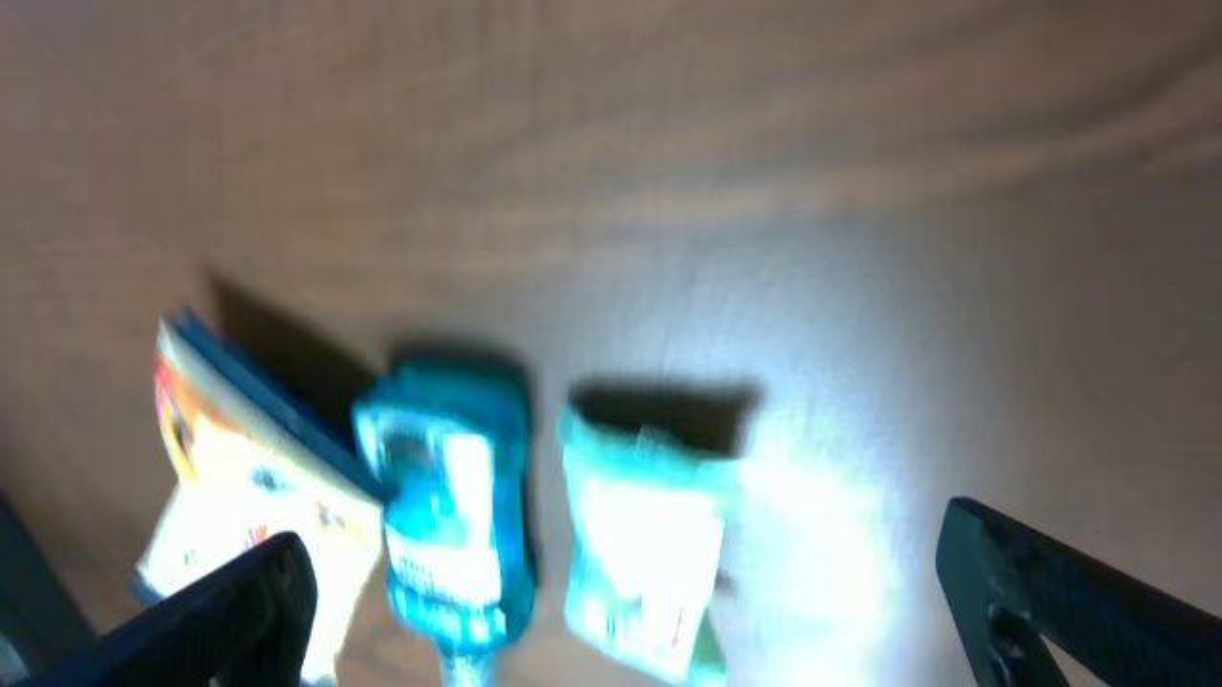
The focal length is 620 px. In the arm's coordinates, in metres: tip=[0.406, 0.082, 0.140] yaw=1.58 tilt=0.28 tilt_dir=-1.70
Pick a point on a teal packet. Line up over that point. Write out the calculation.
Teal packet: at (655, 489)
Going straight down, the gripper lands at: (721, 286)
Gap right in the image ≈ -0.016 m
Gap up in the image ≈ -0.073 m
Image right, in the arm's axes = (cos(yaw), sin(yaw)) = (cos(1.58), sin(1.58)) = (-0.009, 1.000)
Image up, in the arm's axes = (-sin(yaw), cos(yaw)) = (-1.000, -0.009)
Move = gap right · image right + gap up · image up = -0.016 · (-0.009, 1.000) + (-0.073) · (-1.000, -0.009) = (0.073, -0.015) m
Goal = tip + move = (0.406, 0.082) + (0.073, -0.015) = (0.479, 0.067) m
Length of the move = √(0.073² + (-0.015)²) = 0.075 m
Already lined up (within 0.02 m)? 0.075 ≥ 0.02, so no
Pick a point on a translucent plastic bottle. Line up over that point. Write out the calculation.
Translucent plastic bottle: at (440, 418)
Going straight down, the gripper lands at: (721, 286)
Gap right in the image ≈ -0.106 m
Gap up in the image ≈ -0.057 m
Image right, in the arm's axes = (cos(yaw), sin(yaw)) = (cos(1.58), sin(1.58)) = (-0.009, 1.000)
Image up, in the arm's axes = (-sin(yaw), cos(yaw)) = (-1.000, -0.009)
Move = gap right · image right + gap up · image up = -0.106 · (-0.009, 1.000) + (-0.057) · (-1.000, -0.009) = (0.058, -0.105) m
Goal = tip + move = (0.406, 0.082) + (0.058, -0.105) = (0.464, -0.023) m
Length of the move = √(0.058² + (-0.105)²) = 0.120 m
Already lined up (within 0.02 m)? 0.120 ≥ 0.02, so no
